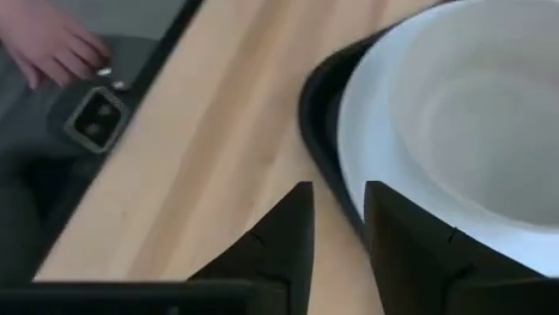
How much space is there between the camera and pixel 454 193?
0.698 feet

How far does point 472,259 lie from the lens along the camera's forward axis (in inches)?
2.45

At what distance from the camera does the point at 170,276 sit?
293 mm

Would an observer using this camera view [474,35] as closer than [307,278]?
No

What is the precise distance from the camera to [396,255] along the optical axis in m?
0.077

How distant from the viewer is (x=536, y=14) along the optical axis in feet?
0.809

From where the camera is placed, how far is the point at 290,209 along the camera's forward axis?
88 millimetres

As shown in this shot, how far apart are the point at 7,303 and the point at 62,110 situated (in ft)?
1.008

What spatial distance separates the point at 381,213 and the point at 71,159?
0.320 meters

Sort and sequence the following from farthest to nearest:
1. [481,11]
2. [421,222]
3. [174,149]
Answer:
[174,149] > [481,11] > [421,222]

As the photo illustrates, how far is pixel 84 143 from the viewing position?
0.317 metres

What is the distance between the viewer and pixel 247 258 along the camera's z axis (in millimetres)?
67

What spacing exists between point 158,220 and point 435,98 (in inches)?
9.27

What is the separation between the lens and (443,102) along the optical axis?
0.296m

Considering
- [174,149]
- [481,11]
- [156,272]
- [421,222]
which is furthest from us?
[174,149]

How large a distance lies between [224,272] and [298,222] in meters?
0.022

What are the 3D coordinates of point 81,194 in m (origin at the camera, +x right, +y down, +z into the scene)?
(-0.162, 0.030, 0.337)

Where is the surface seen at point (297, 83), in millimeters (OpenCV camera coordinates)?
(16, -66, 346)

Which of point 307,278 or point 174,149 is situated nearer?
point 307,278

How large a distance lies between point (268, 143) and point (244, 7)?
162 mm

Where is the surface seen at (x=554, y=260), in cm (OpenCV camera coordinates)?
(17.7, 6.7, 24.1)

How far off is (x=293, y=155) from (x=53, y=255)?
0.657 ft

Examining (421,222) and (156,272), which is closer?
(421,222)
